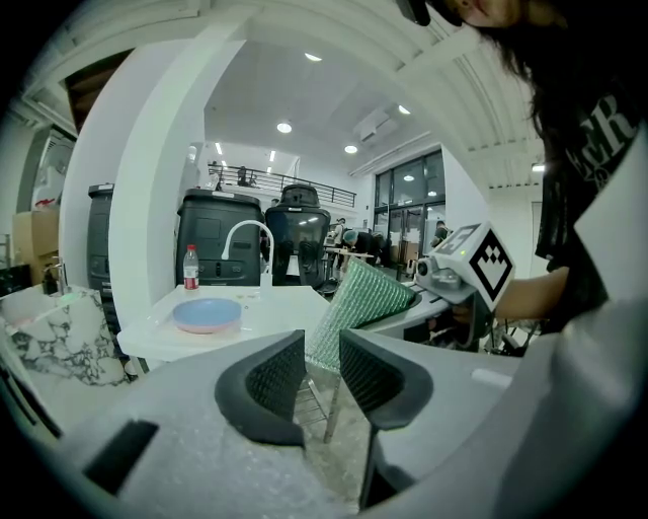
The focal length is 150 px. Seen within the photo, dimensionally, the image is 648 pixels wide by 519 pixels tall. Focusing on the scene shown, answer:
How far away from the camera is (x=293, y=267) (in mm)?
1177

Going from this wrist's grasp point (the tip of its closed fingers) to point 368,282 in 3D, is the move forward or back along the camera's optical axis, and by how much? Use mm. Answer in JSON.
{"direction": "forward", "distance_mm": 46}

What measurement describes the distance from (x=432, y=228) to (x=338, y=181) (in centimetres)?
452.8

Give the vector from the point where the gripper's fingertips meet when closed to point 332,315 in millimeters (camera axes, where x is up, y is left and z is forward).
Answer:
(-8, -1, 40)

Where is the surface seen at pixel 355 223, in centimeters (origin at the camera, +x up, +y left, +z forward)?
(159.1, -155.0, 719.2)

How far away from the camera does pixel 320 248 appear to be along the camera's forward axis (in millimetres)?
1248

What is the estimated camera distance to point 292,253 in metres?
1.190

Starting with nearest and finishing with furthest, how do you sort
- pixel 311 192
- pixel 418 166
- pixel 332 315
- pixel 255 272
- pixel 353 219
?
pixel 332 315 < pixel 255 272 < pixel 311 192 < pixel 418 166 < pixel 353 219

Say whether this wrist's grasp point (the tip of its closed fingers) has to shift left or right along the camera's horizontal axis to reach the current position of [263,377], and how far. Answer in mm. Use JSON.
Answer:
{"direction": "left", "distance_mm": 40}

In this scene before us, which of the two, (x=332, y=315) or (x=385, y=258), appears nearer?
(x=332, y=315)

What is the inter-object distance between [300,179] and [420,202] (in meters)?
4.803

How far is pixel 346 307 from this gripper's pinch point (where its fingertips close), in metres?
0.044

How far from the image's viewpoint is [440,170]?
3.939 meters

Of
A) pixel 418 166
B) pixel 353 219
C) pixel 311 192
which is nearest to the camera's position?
pixel 311 192

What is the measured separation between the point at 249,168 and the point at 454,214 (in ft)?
24.045

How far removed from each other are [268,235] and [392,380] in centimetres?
70.1

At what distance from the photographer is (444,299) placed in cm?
12.2

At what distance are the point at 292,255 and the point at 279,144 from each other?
6200 mm

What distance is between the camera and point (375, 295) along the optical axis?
0.155m

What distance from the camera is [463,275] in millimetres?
114

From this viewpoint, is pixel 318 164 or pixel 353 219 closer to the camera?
pixel 318 164

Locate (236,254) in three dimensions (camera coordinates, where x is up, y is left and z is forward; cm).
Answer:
(0.9, 56.6, 91.2)

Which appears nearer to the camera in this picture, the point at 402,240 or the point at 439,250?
the point at 439,250

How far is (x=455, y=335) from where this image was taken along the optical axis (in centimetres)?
12.2

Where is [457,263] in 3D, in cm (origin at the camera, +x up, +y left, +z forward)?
(-0.6, -12.4, 11.6)

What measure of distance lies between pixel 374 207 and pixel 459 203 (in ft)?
12.183

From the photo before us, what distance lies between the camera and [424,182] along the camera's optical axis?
451.1 centimetres
